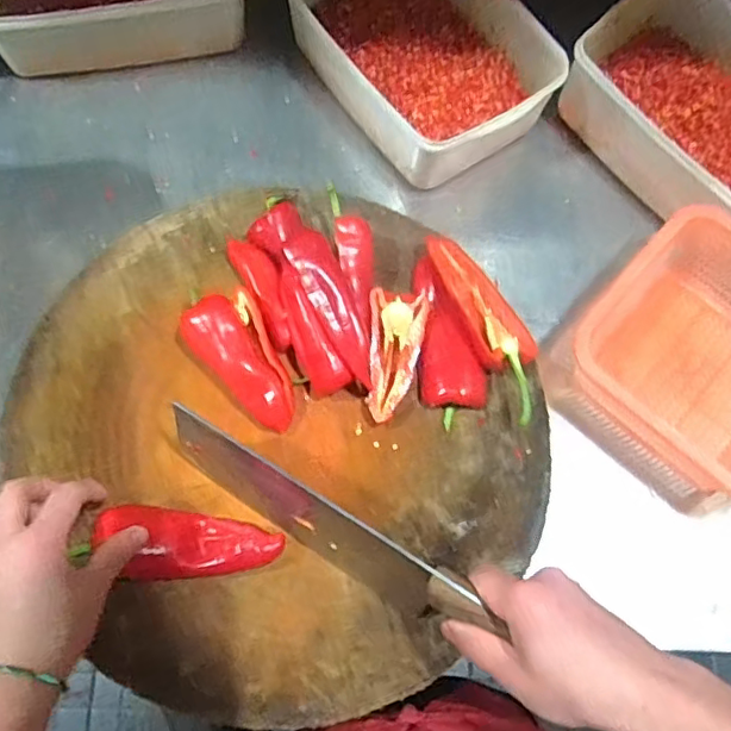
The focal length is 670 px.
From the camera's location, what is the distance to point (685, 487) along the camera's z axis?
0.599m

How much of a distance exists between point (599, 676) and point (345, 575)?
20.0 centimetres

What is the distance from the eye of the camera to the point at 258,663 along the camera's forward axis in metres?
0.459

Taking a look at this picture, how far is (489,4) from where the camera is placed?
68.5cm

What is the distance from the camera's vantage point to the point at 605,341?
2.000 ft

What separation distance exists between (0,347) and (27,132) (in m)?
0.232

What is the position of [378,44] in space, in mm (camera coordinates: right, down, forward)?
(12, -327, 696)

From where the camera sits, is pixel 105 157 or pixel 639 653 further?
pixel 105 157

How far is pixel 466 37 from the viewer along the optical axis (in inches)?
28.08

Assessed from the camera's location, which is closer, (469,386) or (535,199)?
(469,386)

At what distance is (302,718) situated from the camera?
446mm

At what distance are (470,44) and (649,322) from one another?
1.111 feet

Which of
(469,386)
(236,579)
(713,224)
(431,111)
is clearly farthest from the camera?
(431,111)

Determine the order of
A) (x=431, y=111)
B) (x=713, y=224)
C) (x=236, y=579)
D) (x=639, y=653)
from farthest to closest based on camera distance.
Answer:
(x=431, y=111) → (x=713, y=224) → (x=236, y=579) → (x=639, y=653)

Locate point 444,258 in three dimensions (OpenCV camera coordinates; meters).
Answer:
(0.065, -0.087, 0.554)

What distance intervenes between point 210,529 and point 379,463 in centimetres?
13.8

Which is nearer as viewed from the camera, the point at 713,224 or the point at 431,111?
the point at 713,224

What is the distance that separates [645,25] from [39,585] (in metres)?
0.778

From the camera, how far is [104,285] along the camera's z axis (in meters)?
0.548

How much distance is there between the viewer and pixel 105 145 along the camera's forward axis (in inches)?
26.40

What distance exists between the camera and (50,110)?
0.685m

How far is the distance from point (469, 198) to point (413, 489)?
322 millimetres

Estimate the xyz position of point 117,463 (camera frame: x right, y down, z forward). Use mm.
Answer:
(-191, 76, 504)
